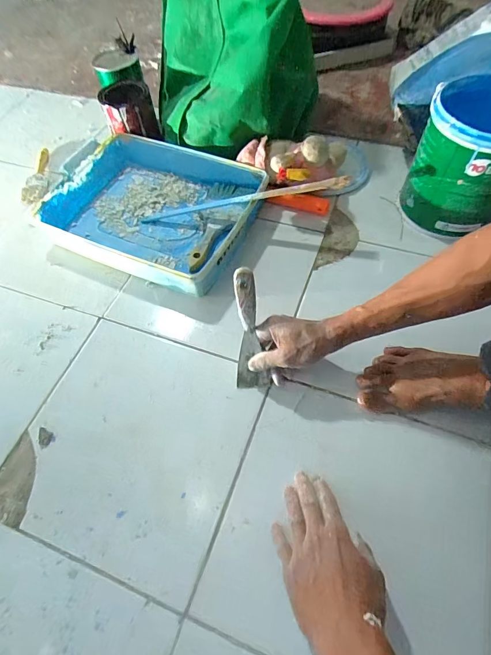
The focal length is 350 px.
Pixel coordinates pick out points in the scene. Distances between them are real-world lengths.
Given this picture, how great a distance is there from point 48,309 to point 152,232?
0.770ft

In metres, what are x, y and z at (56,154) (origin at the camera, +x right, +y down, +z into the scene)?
(-0.447, -0.407, 0.837)

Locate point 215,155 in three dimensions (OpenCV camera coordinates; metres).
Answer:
(-0.057, -0.330, 0.682)

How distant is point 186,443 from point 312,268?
35.4cm

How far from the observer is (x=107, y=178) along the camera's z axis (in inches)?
29.08

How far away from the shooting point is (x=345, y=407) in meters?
0.498

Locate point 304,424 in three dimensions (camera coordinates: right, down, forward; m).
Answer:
(0.082, 0.135, 0.493)

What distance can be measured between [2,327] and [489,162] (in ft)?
2.609

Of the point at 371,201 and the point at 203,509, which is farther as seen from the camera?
the point at 371,201

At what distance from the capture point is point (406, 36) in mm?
893

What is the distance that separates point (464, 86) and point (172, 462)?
707 mm

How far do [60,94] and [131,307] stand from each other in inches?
30.18

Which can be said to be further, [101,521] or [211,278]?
[211,278]

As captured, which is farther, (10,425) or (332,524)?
(10,425)

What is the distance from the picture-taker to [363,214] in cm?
68.3

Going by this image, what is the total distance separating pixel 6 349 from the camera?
1.866ft

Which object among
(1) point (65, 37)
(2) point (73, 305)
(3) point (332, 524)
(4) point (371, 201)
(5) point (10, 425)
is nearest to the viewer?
(3) point (332, 524)

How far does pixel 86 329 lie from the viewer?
0.581 meters

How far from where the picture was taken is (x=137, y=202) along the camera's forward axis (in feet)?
2.373

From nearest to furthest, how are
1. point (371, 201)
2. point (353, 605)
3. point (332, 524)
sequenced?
point (353, 605) → point (332, 524) → point (371, 201)

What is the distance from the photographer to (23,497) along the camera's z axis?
17.84 inches

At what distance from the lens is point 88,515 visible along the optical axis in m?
0.441

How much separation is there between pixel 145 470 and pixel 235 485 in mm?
120
